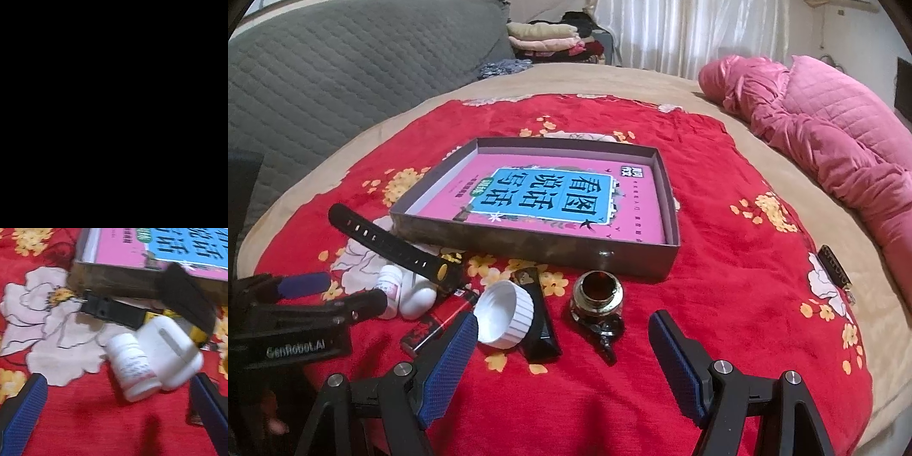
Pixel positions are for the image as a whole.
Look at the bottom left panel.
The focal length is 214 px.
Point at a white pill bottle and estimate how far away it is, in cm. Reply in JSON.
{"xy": [133, 371], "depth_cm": 14.2}
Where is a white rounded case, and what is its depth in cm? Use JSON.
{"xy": [168, 350], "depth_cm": 15.9}
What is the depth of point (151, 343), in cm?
16.6
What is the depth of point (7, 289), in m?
0.186
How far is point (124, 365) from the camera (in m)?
0.145
